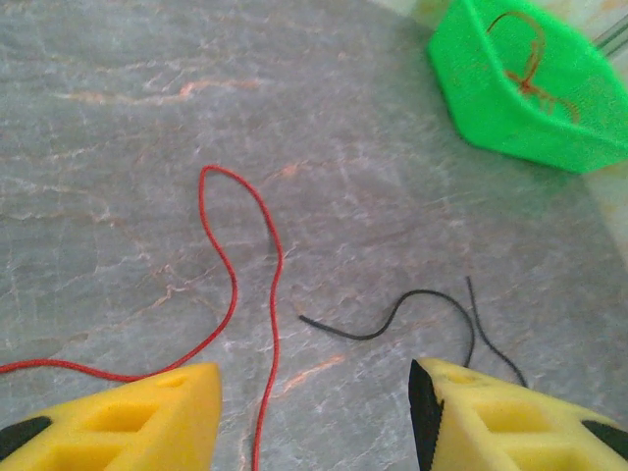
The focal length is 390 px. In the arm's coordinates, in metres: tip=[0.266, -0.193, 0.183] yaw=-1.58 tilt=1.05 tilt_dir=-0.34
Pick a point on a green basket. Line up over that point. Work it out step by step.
Green basket: pixel (494, 83)
Going straight down, the gripper lands at: (172, 422)
Gap right in the picture ≈ 0.275 m
Gap up in the picture ≈ 0.349 m
Picture right, in the arm's axes = (cos(yaw), sin(yaw)) = (cos(-1.58), sin(-1.58)) = (-0.009, -1.000)
Picture up, in the arm's axes = (-sin(yaw), cos(yaw)) = (1.000, -0.009)
Move = gap right × picture right + gap up × picture up = 0.275 × (-0.009, -1.000) + 0.349 × (1.000, -0.009) = (0.347, -0.278) m
New position = tip + move = (0.266, -0.193) + (0.347, -0.278) = (0.613, -0.471) m
Distance to move = √(0.347² + (-0.278)²) = 0.445 m
Lined up already (within 0.02 m)? 0.445 ≥ 0.02, so no
